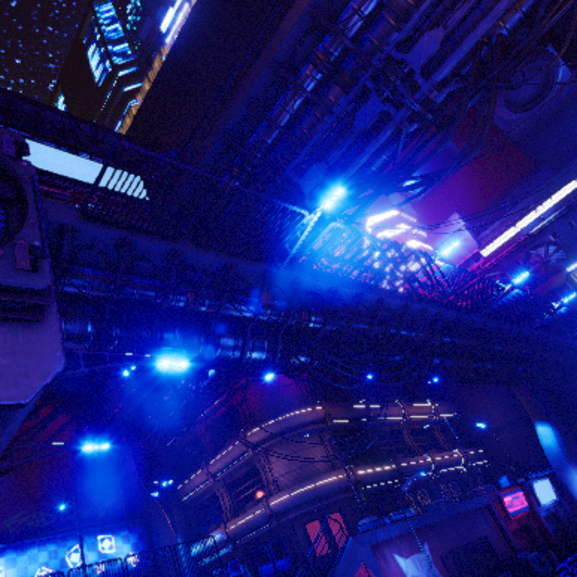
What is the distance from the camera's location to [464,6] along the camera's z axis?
47.7 feet

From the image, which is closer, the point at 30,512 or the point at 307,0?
the point at 307,0

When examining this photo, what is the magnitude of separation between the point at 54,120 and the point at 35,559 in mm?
37812

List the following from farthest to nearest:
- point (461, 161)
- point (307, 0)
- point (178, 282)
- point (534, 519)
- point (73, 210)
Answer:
1. point (534, 519)
2. point (307, 0)
3. point (461, 161)
4. point (178, 282)
5. point (73, 210)

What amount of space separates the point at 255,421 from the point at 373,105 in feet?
76.2

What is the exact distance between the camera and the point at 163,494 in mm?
36106

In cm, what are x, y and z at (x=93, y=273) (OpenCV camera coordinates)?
(-500, -36, 1169)

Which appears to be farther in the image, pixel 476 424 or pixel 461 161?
pixel 476 424

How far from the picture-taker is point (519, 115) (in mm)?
47934

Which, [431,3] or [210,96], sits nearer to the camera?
[431,3]

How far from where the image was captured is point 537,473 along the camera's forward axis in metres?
36.2

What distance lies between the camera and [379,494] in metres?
32.7

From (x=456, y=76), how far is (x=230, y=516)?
29.9 m

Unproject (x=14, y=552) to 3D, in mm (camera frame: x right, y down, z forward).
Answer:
(-13686, 13176, 21588)

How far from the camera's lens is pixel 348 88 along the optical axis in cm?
1741

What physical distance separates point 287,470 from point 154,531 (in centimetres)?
910

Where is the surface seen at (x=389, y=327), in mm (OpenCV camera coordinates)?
(4285, 1759, 21314)

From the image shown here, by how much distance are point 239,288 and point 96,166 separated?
36210mm

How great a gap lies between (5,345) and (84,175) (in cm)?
4042

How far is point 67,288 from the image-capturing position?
11.1 meters

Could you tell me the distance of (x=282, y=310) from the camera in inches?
649

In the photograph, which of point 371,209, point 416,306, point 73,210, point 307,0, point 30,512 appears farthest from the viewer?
point 371,209

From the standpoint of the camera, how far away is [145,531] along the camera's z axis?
26.7 m
